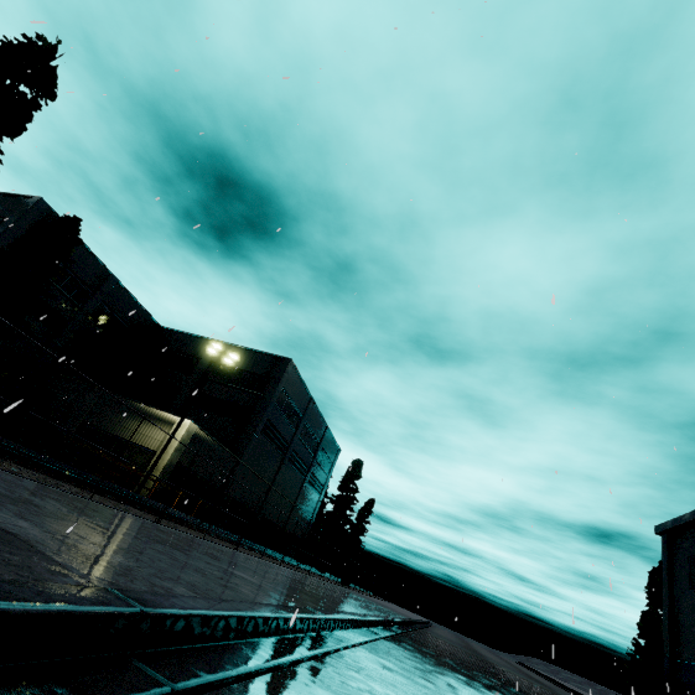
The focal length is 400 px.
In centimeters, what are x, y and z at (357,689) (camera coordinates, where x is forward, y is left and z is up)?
(408, -9, -352)

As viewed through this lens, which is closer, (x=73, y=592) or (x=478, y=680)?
(x=73, y=592)

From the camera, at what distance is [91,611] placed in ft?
6.53

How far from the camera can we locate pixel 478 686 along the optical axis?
8.84m

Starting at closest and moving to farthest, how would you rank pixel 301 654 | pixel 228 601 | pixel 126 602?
1. pixel 126 602
2. pixel 228 601
3. pixel 301 654

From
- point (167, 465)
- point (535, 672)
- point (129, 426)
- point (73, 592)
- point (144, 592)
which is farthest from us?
point (535, 672)

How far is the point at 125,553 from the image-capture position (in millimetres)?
4039

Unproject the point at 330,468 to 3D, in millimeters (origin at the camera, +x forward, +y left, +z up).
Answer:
(54805, 2508, -16946)

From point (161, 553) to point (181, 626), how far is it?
289cm

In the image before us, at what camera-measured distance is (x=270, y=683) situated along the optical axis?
10.2 ft

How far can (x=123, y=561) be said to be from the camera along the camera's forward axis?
3.57 metres

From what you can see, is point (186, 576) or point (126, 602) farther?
point (186, 576)

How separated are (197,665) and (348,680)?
2487 millimetres

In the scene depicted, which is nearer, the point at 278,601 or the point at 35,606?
the point at 35,606

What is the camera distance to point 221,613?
320 cm

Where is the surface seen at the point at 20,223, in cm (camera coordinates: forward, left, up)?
(2802, 2355, 882)

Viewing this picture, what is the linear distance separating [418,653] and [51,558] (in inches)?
412

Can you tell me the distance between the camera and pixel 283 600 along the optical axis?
5.97m

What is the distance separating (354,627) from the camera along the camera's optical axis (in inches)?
328

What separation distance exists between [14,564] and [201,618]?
4.39 feet

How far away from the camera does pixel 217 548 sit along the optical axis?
1078cm

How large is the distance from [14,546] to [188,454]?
25.9 metres

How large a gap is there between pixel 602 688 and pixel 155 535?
251 ft
